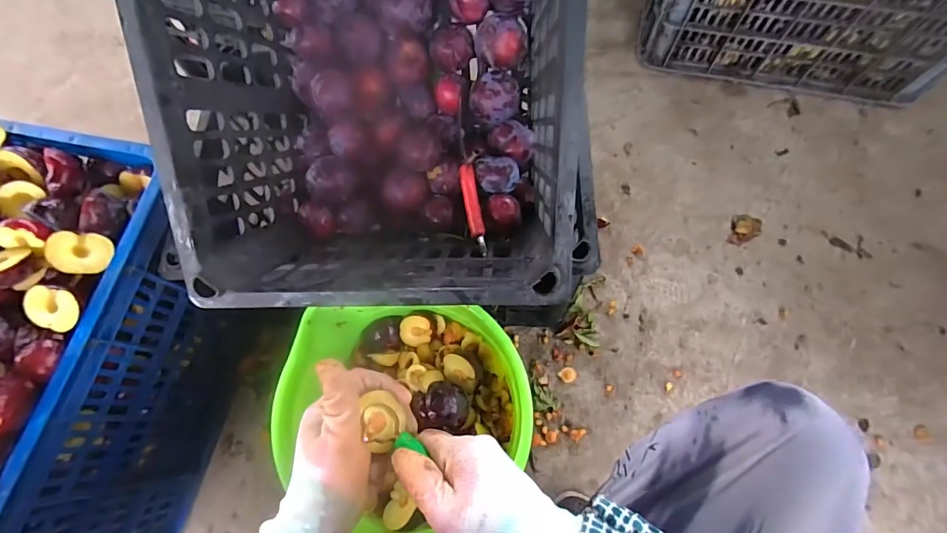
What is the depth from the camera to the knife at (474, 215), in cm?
49.8
